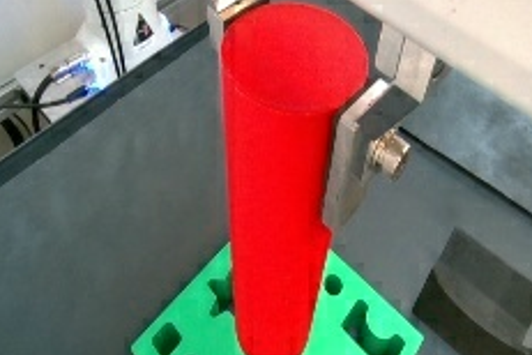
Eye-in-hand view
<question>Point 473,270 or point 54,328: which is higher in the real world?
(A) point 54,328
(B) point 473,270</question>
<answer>A</answer>
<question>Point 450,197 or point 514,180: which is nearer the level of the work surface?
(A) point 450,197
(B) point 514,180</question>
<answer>A</answer>
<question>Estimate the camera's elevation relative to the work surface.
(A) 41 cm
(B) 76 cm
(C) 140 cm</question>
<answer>A</answer>
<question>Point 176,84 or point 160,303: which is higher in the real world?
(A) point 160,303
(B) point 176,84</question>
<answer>B</answer>
